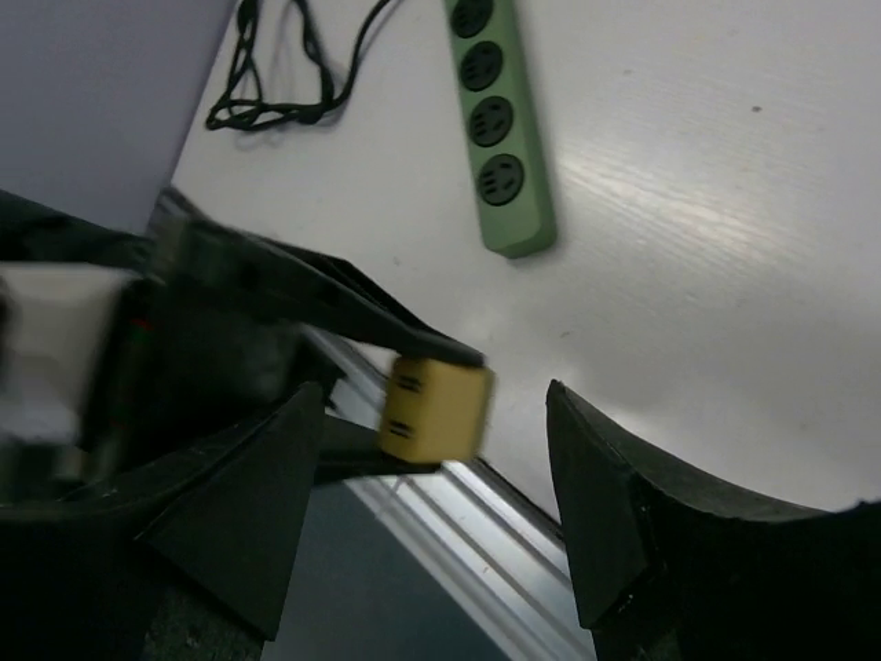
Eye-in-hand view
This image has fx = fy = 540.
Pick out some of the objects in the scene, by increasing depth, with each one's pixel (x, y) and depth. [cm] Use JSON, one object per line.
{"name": "green power strip", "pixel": [514, 198], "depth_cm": 36.7}
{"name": "black power cord", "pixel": [255, 114], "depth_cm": 53.7}

